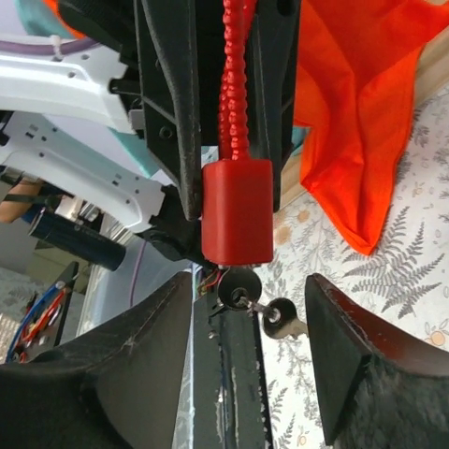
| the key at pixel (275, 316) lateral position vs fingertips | 9 mm right |
